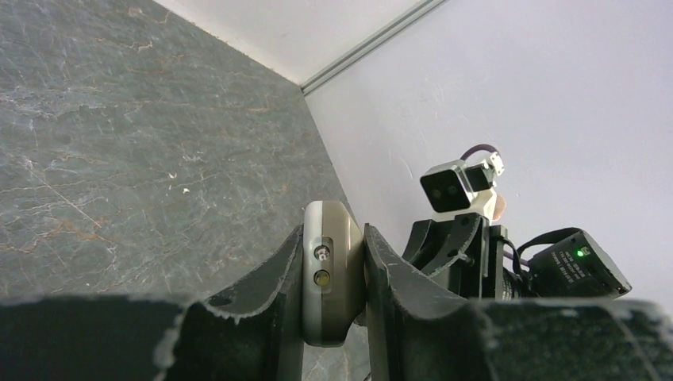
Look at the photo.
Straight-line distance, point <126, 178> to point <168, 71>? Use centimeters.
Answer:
22.1
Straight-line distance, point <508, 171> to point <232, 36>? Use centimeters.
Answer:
68.7
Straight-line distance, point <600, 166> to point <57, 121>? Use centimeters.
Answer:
91.2
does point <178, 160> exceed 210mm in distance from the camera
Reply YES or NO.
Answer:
YES
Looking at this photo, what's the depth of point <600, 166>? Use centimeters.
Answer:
71.5
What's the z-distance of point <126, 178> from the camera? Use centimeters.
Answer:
37.2
